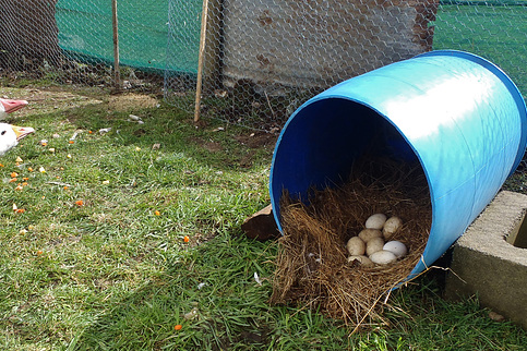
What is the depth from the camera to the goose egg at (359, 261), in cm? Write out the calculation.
Edge pixels: (347, 258), (374, 265)
True size parallel to the image plane ≈ 17.1 cm
Size in pixels = √((374 − 347)² + (265 − 258)²) = 28 px
Focal length ≈ 500 px
Depth = focal length × true size ÷ size in pixels = 500 × 17.1 ÷ 28 = 305.4 cm
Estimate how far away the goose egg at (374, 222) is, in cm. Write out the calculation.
Edge pixels: (365, 221), (386, 221)
True size parallel to the image plane ≈ 14.1 cm
Size in pixels = 386 − 365 = 21 px
Depth = focal length × true size ÷ size in pixels = 500 × 14.1 ÷ 21 = 335.7 cm
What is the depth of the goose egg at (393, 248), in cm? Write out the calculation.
Edge pixels: (386, 242), (406, 254)
True size parallel to the image plane ≈ 14.3 cm
Size in pixels = √((406 − 386)² + (254 − 242)²) = 23 px
Depth = focal length × true size ÷ size in pixels = 500 × 14.3 ÷ 23 = 310.9 cm
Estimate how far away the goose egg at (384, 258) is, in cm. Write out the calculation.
Edge pixels: (371, 261), (393, 253)
True size parallel to the image plane ≈ 14.0 cm
Size in pixels = √((393 − 371)² + (261 − 253)²) = 23 px
Depth = focal length × true size ÷ size in pixels = 500 × 14.0 ÷ 23 = 304.3 cm
